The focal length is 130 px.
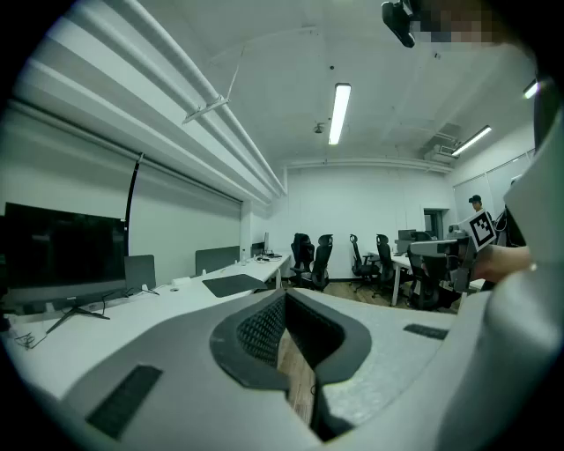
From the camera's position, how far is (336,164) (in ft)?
9.309

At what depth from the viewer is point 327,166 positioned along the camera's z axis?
3158 millimetres

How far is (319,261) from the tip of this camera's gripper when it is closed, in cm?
190.2

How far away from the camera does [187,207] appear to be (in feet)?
4.213

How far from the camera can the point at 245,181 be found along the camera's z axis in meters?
1.999

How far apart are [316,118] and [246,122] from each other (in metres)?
1.292

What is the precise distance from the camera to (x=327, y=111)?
189.9 cm

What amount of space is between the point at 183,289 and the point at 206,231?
35.91 inches

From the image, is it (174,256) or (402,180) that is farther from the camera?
(402,180)

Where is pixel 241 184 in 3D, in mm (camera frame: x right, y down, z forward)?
(-679, -656, 2098)

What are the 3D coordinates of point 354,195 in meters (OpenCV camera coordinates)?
(1.706, -0.701, 2.940)

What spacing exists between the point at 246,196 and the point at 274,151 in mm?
1625

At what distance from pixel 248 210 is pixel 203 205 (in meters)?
0.944

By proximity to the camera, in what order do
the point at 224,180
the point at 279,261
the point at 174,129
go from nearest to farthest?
the point at 174,129, the point at 224,180, the point at 279,261

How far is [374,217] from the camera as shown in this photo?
2.784m

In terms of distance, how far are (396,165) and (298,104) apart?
260.6 cm

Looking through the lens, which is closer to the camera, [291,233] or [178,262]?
[178,262]

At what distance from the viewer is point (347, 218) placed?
9.631ft

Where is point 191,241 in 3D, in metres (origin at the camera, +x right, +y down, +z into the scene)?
(-1.033, 0.198, 1.333)

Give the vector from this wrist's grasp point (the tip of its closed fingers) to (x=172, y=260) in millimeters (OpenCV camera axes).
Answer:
(-1099, 301, 962)

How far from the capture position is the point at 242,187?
2.189 meters

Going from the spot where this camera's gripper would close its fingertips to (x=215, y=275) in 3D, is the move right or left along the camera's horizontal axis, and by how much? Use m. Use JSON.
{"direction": "left", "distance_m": 0.685}

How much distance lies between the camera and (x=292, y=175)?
3363mm

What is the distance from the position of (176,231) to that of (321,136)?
3.098m

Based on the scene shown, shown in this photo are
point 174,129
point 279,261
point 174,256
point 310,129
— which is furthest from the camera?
point 310,129

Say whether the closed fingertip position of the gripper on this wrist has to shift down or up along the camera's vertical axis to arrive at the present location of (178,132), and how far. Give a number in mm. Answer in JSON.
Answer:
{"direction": "up", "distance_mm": 841}

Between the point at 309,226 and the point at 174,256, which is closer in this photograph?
the point at 174,256
